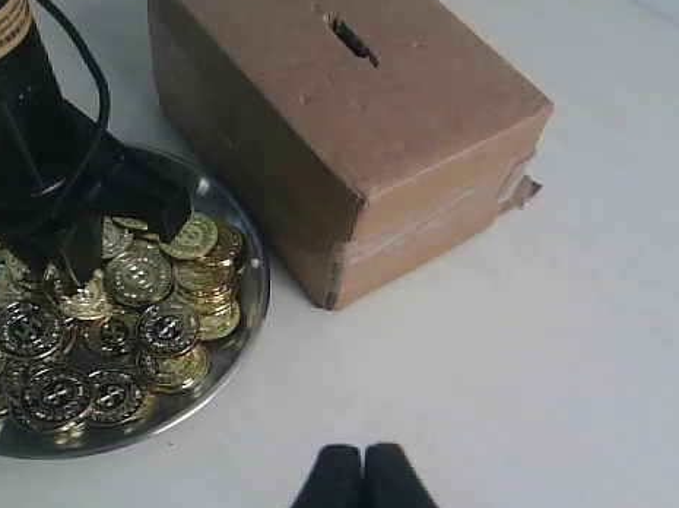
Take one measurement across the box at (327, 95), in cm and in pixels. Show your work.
Actual size ≈ 16.2 cm
Edge pixels: (222, 177), (444, 6)
Size in pixels = √((444 − 222)² + (177 − 6)²) = 280 px
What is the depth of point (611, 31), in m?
0.605
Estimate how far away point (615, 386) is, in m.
0.417
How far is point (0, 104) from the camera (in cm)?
26.0
